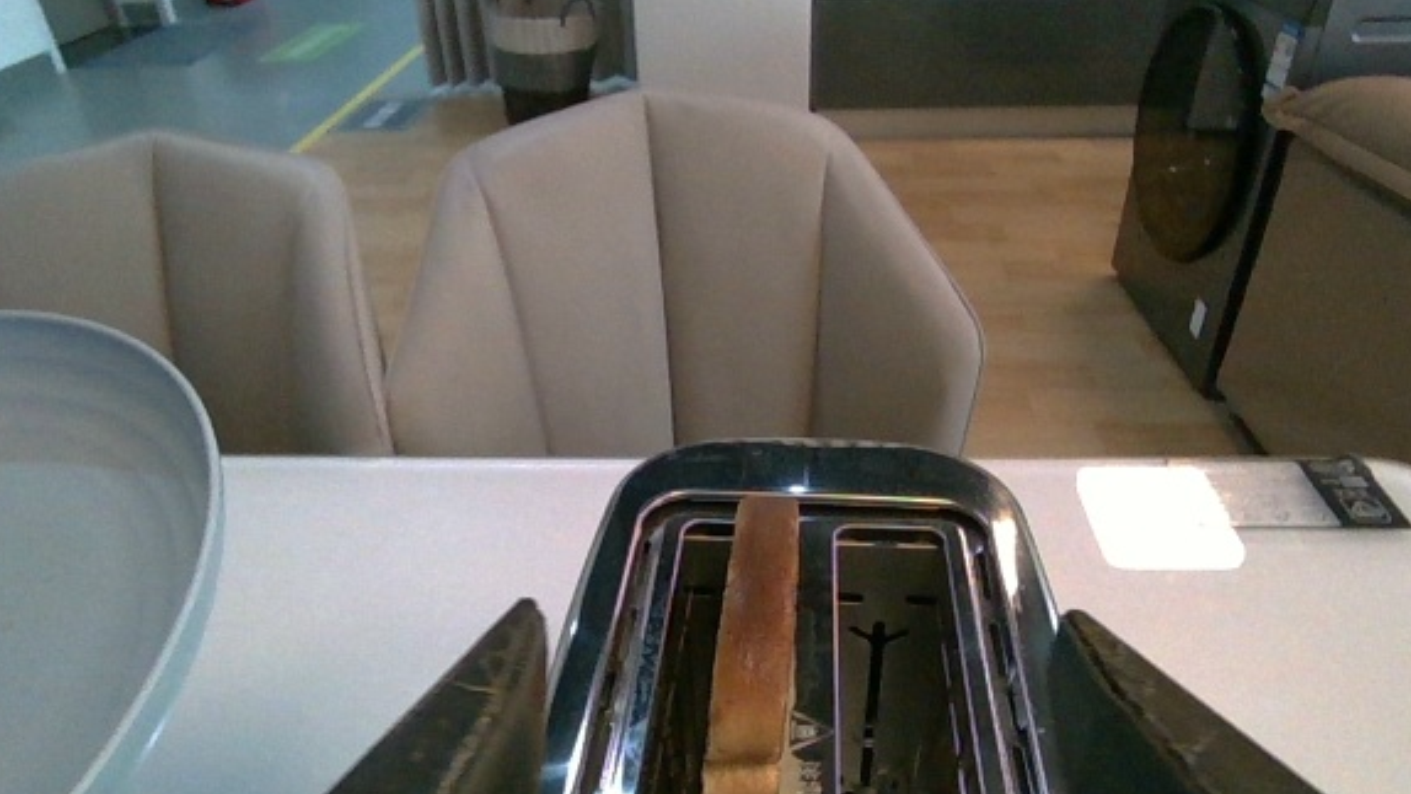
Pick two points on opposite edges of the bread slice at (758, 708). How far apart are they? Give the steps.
Physical size ≈ 1.9 cm
Endpoints: (711, 703), (789, 712)
Apparent size = sqrt((789 - 711)^2 + (712 - 703)^2) = 79 px
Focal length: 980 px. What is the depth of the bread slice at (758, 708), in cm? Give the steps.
Distance from the camera = focal length * physical size / apparent size = 980 * 1.9 / 79 = 23.6 cm
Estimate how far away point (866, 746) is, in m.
0.405
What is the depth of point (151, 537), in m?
0.217
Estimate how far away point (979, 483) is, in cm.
35.5
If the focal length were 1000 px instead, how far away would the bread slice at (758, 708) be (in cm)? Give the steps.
Distance from the camera = focal length * physical size / apparent size = 1000 * 1.9 / 79 = 24.1 cm
